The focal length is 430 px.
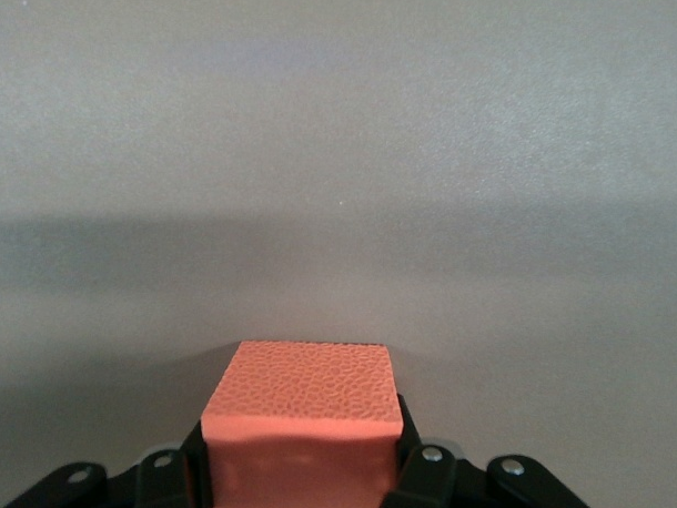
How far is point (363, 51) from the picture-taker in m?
0.161

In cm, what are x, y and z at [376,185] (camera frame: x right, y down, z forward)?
(1.5, -2.7, 16.8)

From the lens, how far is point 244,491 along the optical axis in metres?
0.128

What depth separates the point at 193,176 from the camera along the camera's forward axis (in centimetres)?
16.5

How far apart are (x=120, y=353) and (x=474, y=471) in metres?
0.140

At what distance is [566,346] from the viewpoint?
179 mm

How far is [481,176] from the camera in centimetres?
16.8

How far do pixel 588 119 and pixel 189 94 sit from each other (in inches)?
6.05

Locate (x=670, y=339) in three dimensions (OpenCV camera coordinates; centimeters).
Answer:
(14.1, 3.6, 18.0)

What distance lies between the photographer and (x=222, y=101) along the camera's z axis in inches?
6.35

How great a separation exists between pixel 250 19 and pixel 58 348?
150mm

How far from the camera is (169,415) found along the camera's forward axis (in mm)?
178

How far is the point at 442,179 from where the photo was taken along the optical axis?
16.8cm

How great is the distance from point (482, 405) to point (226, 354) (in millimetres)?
109
